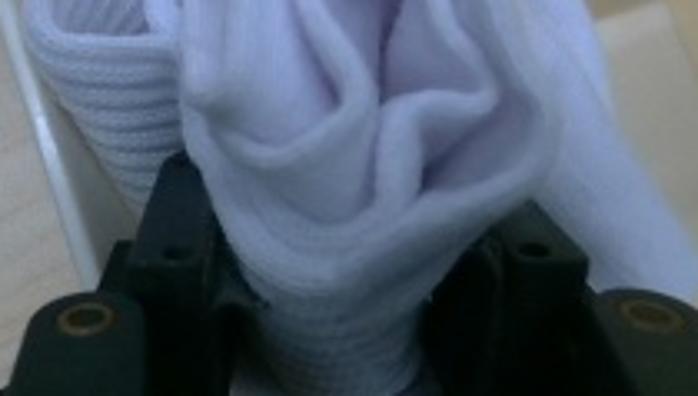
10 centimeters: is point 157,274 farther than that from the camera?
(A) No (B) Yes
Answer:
A
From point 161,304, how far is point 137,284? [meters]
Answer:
0.003 meters.
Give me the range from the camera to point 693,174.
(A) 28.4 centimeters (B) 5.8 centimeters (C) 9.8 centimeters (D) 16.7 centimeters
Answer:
D
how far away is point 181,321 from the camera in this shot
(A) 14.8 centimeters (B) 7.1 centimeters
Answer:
B
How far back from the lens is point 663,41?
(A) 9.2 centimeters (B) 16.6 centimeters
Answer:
B
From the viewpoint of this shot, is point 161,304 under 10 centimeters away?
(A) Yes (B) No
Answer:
A
